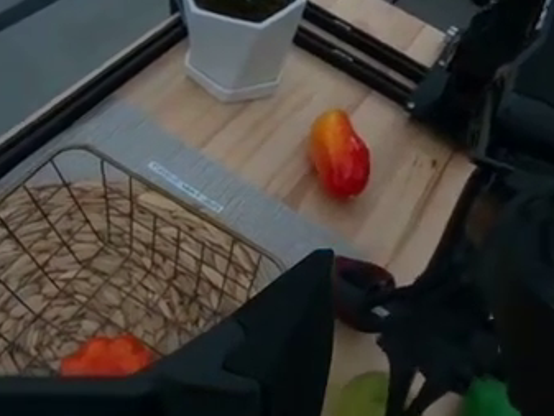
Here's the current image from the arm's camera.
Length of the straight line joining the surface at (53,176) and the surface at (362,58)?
428 mm
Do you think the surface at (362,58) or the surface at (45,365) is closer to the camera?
the surface at (45,365)
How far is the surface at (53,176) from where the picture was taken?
611 mm
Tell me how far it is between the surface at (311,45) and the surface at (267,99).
121 mm
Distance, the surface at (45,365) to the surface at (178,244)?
156 mm
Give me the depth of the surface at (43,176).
609 mm
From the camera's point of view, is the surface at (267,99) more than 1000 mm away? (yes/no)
no
